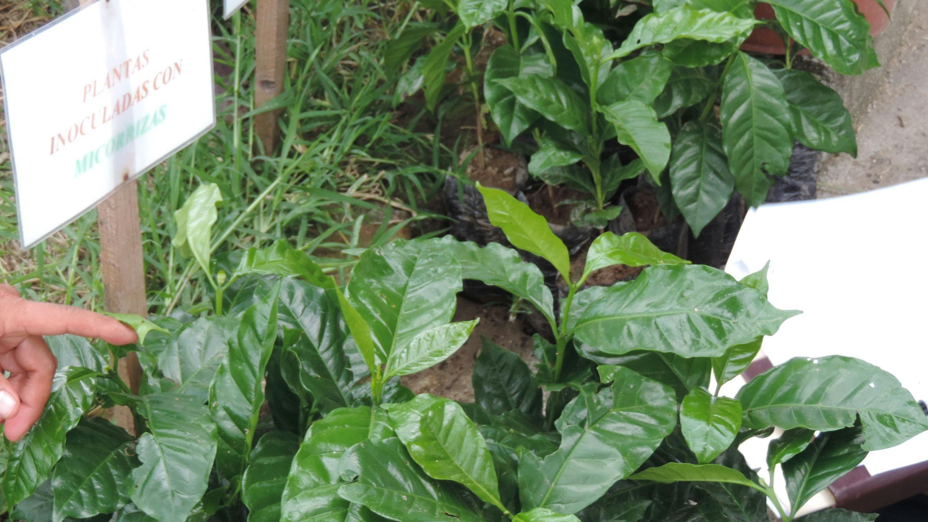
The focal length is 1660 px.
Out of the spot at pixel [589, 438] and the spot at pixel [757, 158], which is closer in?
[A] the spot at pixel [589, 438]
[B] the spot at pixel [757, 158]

[A] the spot at pixel [589, 438]

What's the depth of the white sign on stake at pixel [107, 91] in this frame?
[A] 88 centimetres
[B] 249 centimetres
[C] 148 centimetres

[C] 148 centimetres

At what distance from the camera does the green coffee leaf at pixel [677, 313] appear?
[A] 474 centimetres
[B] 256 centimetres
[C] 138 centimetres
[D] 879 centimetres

[C] 138 centimetres

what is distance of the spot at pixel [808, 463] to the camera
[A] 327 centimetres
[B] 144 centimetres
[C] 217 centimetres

[B] 144 centimetres

